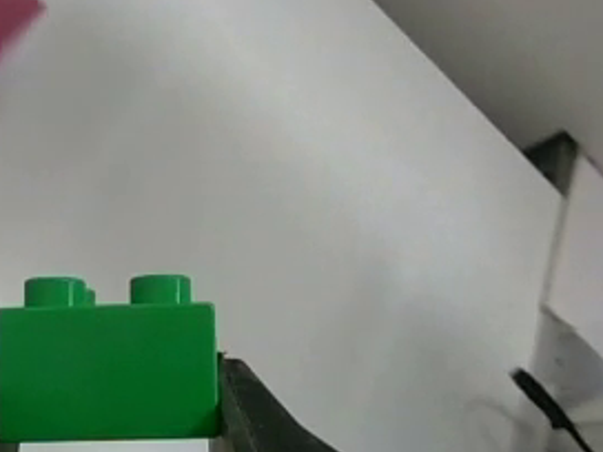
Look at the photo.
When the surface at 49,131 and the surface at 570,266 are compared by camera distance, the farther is the surface at 570,266.
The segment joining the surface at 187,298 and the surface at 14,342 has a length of 0.027 m.
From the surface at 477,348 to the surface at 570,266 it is 0.160 m.
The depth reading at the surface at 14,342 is 0.120 m.
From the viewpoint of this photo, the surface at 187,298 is 0.132 m away.
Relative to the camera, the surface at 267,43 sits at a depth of 0.625 m.
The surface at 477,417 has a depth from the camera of 0.612 m.
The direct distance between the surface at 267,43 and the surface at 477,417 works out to 0.297 m.
